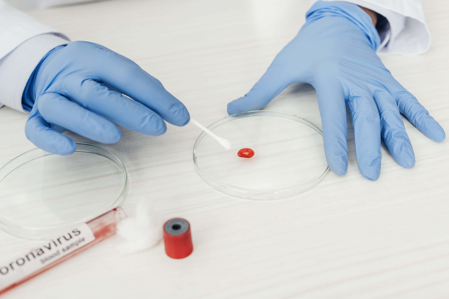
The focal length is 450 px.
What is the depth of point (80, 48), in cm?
34.0
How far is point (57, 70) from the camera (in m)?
0.341
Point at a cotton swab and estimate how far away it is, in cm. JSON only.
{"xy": [213, 136], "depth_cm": 33.8}
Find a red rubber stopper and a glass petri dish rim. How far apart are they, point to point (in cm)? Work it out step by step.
Red rubber stopper: at (178, 238), depth ≈ 25.8 cm
Glass petri dish rim: at (257, 192), depth ≈ 30.3 cm
Offset in the image plane ≈ 5.3 cm
Depth offset = 30.3 - 25.8 = 4.5 cm
Total distance = sqrt(offset in the image plane^2 + depth offset^2) = sqrt(5.3^2 + 4.5^2) = 7.0 cm
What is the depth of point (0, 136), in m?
0.366
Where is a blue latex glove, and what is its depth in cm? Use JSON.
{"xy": [94, 97], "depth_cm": 31.7}
